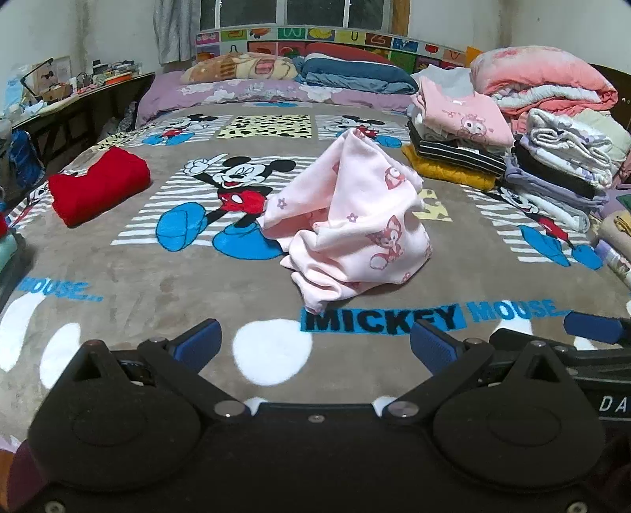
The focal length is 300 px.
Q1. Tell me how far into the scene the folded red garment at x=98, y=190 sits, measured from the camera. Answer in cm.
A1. Approximately 39.2 cm.

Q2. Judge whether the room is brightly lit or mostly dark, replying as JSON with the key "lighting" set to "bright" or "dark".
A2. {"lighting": "bright"}

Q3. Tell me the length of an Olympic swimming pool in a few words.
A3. 50 metres long

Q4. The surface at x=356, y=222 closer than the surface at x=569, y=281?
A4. Yes.

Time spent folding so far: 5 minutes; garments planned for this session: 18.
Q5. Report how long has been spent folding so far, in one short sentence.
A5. 5 minutes have been spent folding so far.

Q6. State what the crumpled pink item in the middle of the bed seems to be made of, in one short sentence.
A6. It seems to be made of soft fabric.

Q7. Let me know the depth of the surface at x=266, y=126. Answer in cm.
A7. Approximately 80.7 cm.

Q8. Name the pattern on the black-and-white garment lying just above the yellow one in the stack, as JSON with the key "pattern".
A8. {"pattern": "stripes"}

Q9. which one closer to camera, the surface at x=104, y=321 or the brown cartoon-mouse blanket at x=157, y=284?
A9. The surface at x=104, y=321.

